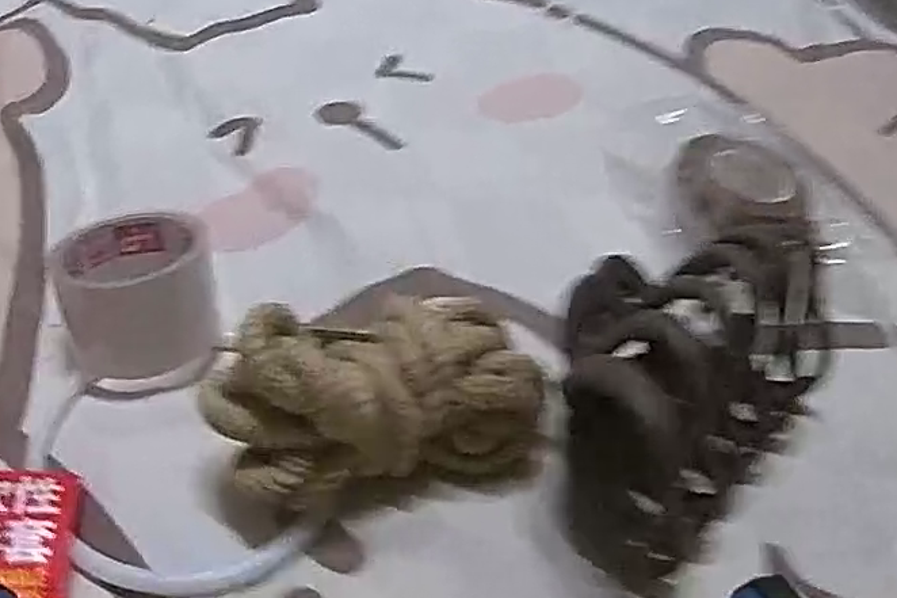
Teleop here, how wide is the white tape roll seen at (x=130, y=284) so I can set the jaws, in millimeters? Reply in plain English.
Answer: roughly 41 mm
